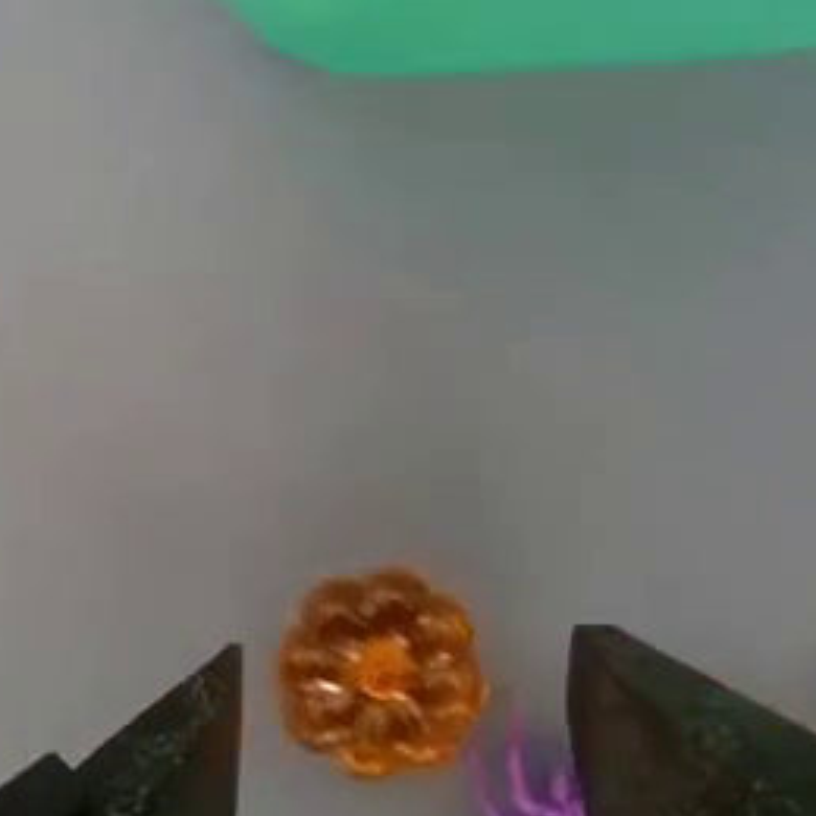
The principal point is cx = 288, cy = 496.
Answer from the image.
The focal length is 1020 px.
Prompt: Can you work out the 3D position of the orange pumpkin trinket relative to the camera? Please use x right, y down, z forward and give the numbers in mm.
Response: (11, 20, 117)

